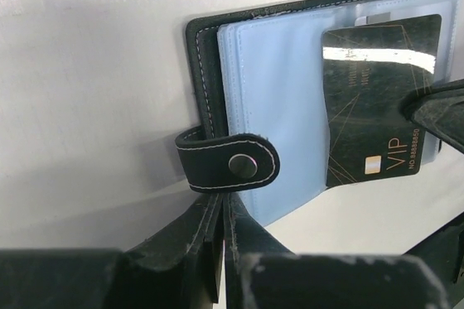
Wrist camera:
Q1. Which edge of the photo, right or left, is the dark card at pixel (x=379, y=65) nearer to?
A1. right

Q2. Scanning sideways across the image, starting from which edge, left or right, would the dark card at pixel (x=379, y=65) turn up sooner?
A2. right

